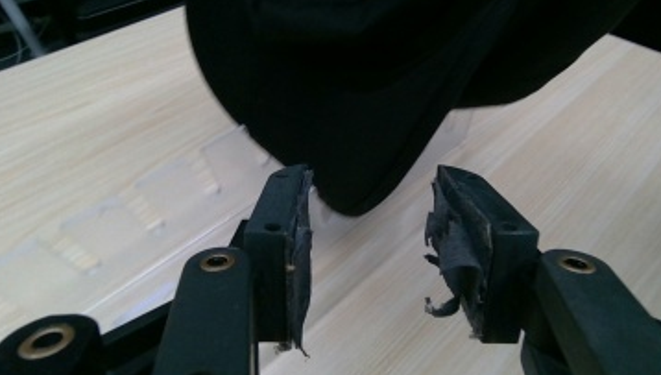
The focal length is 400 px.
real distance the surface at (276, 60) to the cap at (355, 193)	0.075 metres
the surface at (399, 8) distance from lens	0.136 metres
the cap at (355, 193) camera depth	0.190 metres
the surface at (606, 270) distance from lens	0.067 metres
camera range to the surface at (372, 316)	0.233 metres
